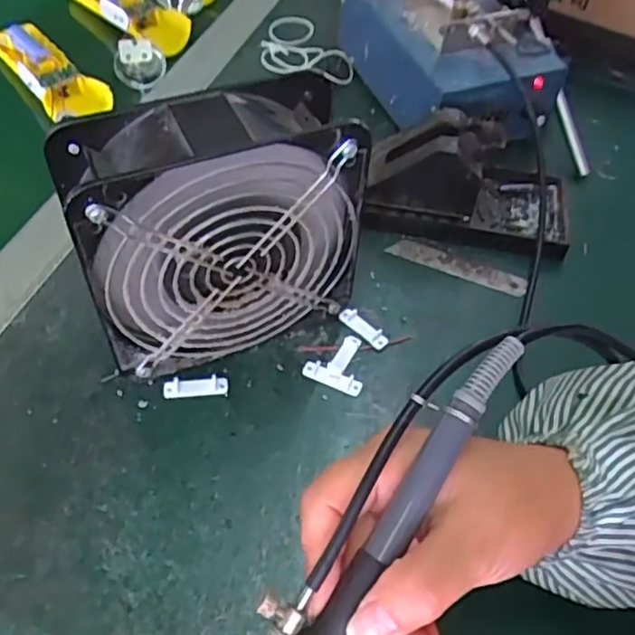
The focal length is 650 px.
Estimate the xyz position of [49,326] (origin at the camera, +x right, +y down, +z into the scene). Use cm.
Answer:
(-16.9, 0.6, 41.2)

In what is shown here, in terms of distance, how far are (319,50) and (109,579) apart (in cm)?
48.8

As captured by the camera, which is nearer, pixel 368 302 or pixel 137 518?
pixel 137 518

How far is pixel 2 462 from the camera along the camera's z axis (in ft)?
1.15

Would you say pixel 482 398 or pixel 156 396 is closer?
pixel 482 398

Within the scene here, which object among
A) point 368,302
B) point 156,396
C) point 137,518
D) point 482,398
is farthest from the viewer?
point 368,302

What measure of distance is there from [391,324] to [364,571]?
21.8 centimetres

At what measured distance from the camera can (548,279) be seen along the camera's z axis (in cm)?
46.9

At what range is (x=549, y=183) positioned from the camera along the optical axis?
0.50 metres

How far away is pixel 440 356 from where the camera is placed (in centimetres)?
41.8

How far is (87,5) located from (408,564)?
64.6 centimetres

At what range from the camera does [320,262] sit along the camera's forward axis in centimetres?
37.6

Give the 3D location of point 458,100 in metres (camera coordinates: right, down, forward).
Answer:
(0.104, -0.161, 0.484)

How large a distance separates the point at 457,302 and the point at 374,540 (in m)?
0.24

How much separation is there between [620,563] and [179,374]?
249 mm

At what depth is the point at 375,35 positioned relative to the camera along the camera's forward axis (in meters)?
0.56

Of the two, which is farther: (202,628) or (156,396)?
(156,396)

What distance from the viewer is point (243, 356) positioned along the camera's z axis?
1.332 feet

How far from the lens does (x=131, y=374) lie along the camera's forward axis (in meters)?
0.38

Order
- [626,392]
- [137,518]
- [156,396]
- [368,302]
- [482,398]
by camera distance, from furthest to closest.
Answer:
1. [368,302]
2. [156,396]
3. [137,518]
4. [626,392]
5. [482,398]

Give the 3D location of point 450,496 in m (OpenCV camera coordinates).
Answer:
(0.049, 0.066, 0.242)

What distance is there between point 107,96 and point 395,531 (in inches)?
18.02

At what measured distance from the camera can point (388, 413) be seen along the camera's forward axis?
387 millimetres
